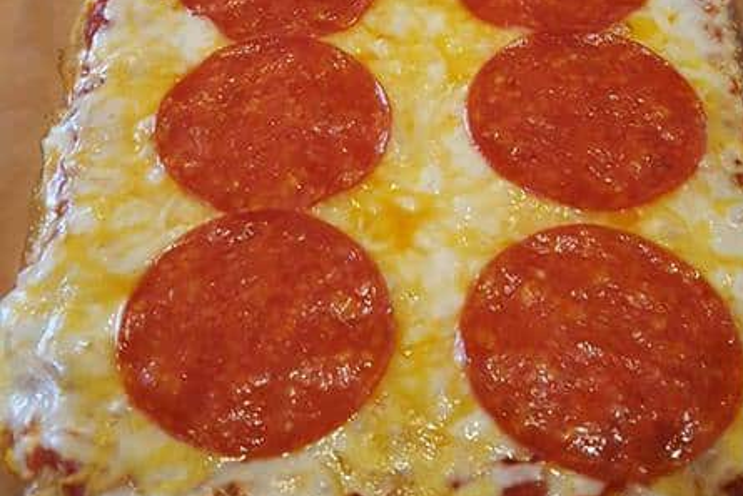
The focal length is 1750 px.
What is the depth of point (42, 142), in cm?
55.3
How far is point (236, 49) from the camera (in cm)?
56.3
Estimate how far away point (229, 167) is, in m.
0.529
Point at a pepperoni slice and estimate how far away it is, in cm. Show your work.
Location: (601, 354)
Edges: (475, 284), (732, 418)
Apparent size = √((732 - 475)² + (418 - 284)²) = 290 px
Actual size ≈ 8.1 cm
Distance from the camera = focal length · actual size / apparent size = 1750 · 8.1 / 290 = 48.9 cm
